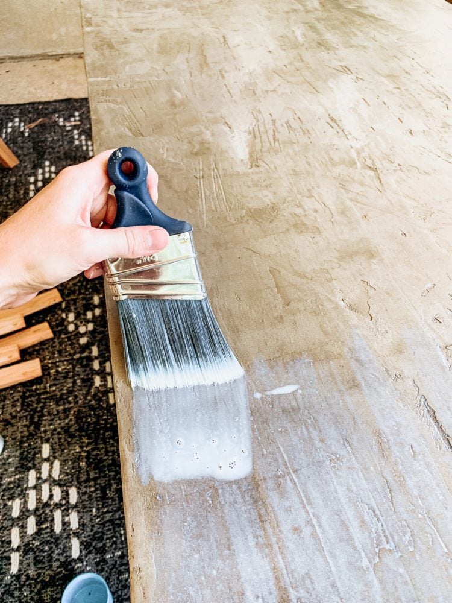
Measure the silver ferrule at pixel 158,274 to the paintbrush at pixel 162,295, straight line. -> Roughly 15 mm.
The paint brush handle at pixel 137,194 vs the paintbrush: which is larger in real life? -> The bigger one is the paintbrush.
The silver ferrule at pixel 158,274, length end to end? -> Maybe 62 mm.
Judging by the image, how wide do you think the brush bristles at pixel 175,344 is? -> It's about 64 mm across.
Quick one: depth of the silver ferrule at pixel 158,274? -> About 402 mm from the camera.
